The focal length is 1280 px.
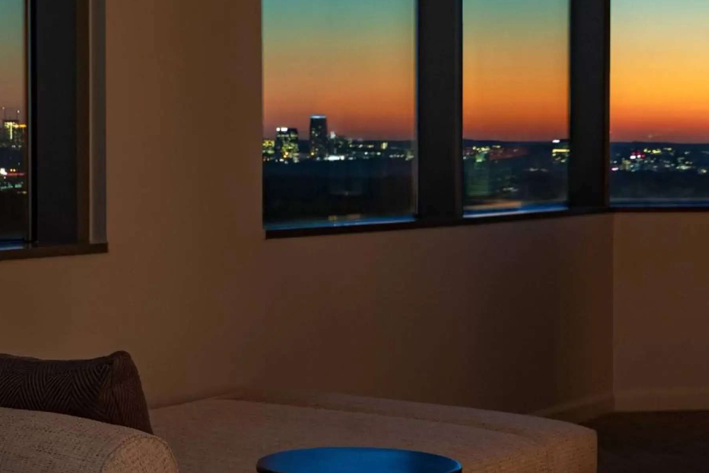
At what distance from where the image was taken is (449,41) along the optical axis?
5.11 metres

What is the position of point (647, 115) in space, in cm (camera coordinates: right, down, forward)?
(137, -57, 611)

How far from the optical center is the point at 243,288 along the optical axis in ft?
13.3

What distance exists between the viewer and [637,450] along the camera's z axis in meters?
5.05

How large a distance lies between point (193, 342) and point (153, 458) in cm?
176

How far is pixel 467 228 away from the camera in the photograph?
198 inches

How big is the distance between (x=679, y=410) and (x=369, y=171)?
199 centimetres

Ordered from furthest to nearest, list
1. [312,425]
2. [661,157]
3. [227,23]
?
[661,157]
[227,23]
[312,425]

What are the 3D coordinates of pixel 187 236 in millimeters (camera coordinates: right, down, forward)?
(-505, 1, 3849)

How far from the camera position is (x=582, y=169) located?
5.98m

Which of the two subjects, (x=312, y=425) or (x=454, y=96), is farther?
(x=454, y=96)

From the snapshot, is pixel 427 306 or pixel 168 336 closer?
pixel 168 336

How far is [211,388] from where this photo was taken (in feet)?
13.0

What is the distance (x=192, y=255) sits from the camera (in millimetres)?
3874

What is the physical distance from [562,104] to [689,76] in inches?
26.7

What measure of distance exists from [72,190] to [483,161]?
7.66ft

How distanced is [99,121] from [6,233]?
1.36ft

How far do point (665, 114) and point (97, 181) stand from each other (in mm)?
3374

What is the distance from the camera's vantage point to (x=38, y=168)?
12.0 feet

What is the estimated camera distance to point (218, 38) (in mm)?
3901

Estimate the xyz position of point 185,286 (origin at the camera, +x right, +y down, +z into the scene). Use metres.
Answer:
(-0.51, 0.15, 3.85)

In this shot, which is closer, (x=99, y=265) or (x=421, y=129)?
(x=99, y=265)

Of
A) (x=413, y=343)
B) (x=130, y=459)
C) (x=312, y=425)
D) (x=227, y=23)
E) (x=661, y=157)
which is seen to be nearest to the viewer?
(x=130, y=459)
